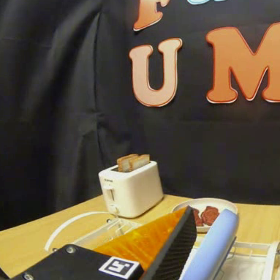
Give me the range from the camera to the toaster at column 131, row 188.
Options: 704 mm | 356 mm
704 mm
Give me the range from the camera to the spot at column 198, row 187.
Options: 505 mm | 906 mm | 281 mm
906 mm
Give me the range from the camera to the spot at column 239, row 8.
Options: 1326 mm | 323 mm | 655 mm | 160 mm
655 mm
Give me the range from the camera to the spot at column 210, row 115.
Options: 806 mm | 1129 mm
806 mm
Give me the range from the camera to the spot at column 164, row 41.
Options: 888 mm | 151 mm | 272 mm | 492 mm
888 mm
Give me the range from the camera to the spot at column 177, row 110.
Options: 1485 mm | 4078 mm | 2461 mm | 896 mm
896 mm
